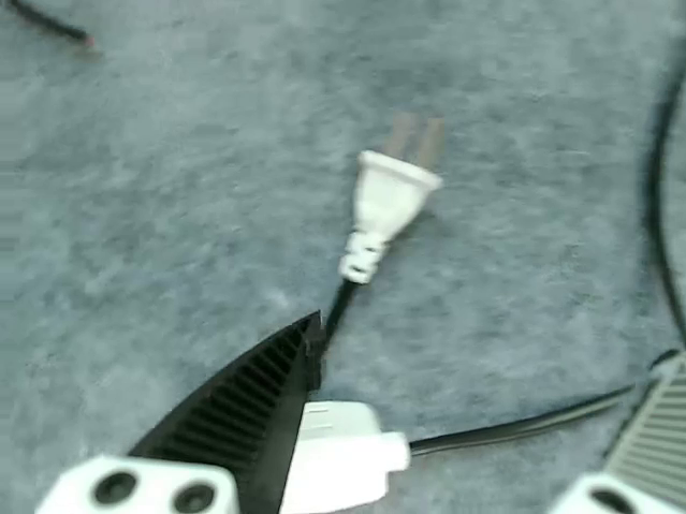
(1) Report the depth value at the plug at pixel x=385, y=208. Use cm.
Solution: 14.2
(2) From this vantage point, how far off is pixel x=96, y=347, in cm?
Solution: 16.2
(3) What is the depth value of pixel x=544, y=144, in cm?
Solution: 15.3
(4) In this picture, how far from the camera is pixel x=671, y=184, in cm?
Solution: 15.0
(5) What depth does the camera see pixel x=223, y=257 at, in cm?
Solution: 15.9
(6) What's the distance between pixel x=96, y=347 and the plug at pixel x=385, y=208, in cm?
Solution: 10.6
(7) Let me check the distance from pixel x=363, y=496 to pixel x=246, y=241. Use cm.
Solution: 8.3
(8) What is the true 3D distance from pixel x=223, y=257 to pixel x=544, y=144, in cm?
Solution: 10.9
